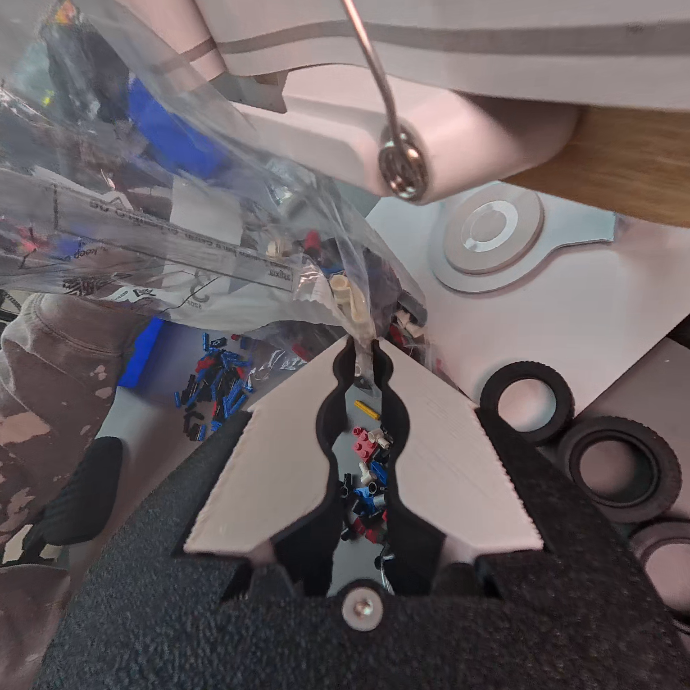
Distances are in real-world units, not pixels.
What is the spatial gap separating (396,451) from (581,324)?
0.406 ft

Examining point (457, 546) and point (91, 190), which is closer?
point (457, 546)

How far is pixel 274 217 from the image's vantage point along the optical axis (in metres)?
0.121

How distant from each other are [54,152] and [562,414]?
196 millimetres

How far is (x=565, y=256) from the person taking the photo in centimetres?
19.8

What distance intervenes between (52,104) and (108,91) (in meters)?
0.012

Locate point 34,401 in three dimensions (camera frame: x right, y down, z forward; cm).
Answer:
(-30.2, 5.9, 37.3)

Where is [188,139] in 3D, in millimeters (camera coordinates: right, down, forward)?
(-39, -52, 101)

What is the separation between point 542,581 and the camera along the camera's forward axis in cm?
5.4

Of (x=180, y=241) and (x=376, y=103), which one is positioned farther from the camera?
(x=180, y=241)

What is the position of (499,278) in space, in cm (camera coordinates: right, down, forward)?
(9.3, -3.8, 21.4)

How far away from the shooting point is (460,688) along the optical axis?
4.0cm

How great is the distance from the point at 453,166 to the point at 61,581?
61.9 centimetres

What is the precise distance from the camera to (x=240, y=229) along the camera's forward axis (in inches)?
4.64

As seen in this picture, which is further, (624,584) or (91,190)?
(91,190)

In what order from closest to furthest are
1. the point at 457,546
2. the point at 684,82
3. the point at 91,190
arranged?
the point at 684,82, the point at 457,546, the point at 91,190

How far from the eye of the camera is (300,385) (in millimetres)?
105

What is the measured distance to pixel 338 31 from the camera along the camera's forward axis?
0.072 metres

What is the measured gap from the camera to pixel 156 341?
0.525m

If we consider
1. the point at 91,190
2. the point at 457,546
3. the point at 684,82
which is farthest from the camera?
the point at 91,190

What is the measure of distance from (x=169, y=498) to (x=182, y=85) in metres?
0.096

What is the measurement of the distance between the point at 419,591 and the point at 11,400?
41.1cm

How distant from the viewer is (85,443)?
41.7 cm
